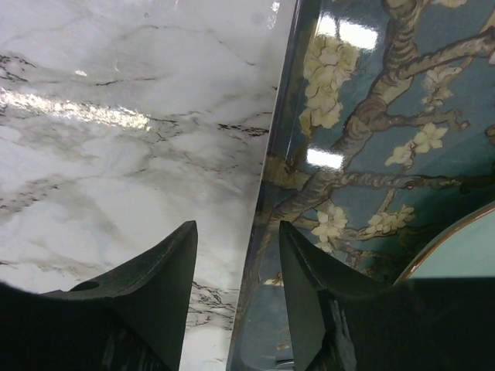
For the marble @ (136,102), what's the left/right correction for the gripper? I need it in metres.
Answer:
0.044 metres left
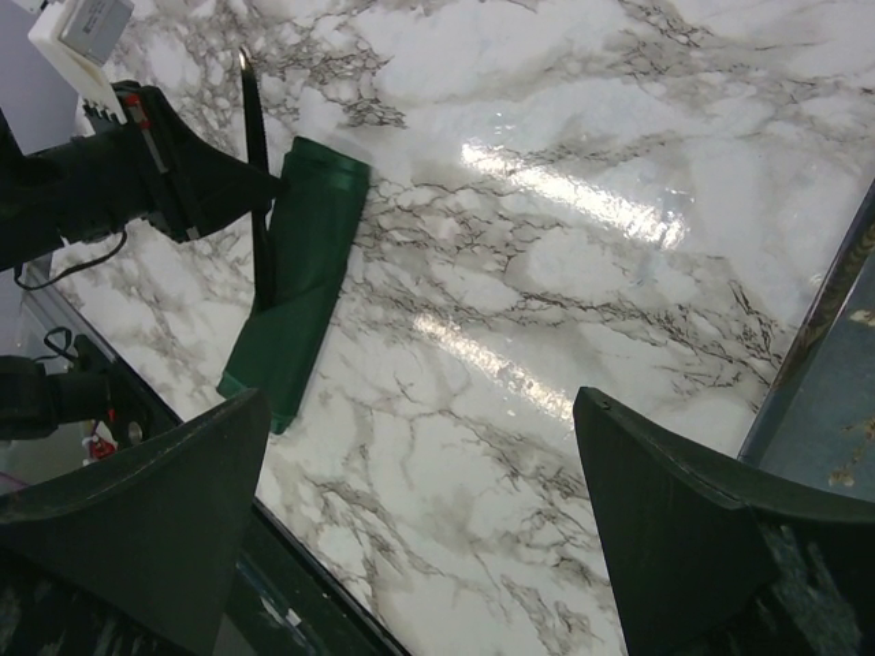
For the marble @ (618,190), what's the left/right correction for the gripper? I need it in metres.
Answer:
0.115 metres right
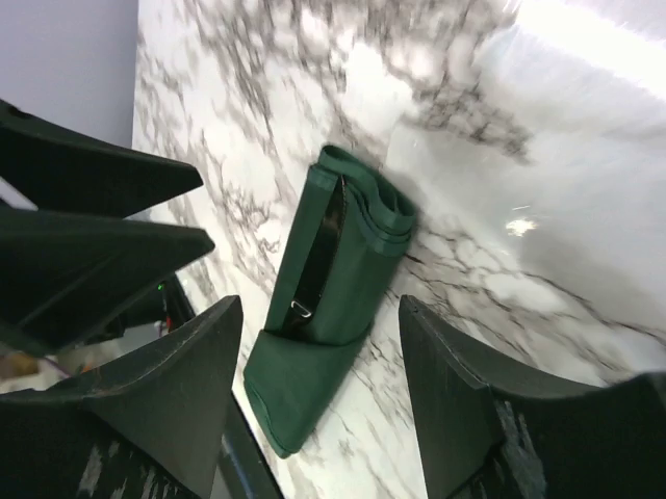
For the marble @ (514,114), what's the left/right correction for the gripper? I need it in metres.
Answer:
0.081 metres right
